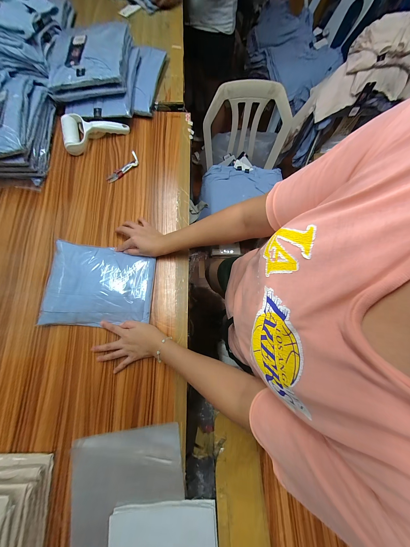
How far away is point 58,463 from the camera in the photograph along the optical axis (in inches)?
15.48

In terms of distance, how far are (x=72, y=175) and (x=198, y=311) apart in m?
1.047

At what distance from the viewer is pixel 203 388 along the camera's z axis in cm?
32.8

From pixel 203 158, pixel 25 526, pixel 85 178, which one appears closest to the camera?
pixel 25 526

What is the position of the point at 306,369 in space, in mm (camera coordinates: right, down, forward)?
(94, 90, 174)

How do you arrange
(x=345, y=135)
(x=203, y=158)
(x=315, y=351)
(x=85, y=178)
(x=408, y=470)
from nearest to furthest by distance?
(x=408, y=470)
(x=315, y=351)
(x=85, y=178)
(x=345, y=135)
(x=203, y=158)

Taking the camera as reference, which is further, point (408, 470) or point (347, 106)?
point (347, 106)

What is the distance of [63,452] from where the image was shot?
40.0 centimetres

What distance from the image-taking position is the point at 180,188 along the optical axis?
0.565 meters

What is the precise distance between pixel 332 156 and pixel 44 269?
0.668m

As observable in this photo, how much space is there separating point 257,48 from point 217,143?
78.8cm

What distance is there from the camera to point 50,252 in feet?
1.708

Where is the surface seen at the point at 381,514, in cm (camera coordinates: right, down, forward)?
(11.5, 15.6, 12.1)

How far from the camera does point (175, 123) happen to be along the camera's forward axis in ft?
2.035

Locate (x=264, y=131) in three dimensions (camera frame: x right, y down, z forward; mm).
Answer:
(433, -1032, 1358)

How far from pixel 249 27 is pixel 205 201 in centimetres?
133.0

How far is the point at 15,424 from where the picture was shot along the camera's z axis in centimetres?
42.2

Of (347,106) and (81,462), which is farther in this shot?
(347,106)

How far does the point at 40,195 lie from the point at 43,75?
33.5 cm

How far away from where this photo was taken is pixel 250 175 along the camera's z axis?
109.1 cm

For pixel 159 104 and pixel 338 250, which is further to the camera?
pixel 159 104

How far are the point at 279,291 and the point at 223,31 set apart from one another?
4.619 ft

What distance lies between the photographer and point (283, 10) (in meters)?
1.322
